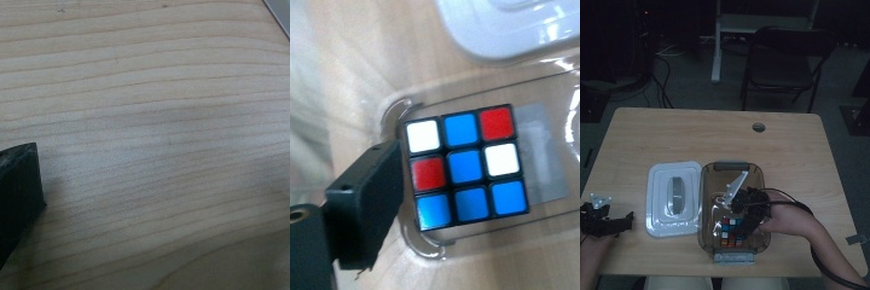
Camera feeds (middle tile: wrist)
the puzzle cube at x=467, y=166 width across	5 centimetres
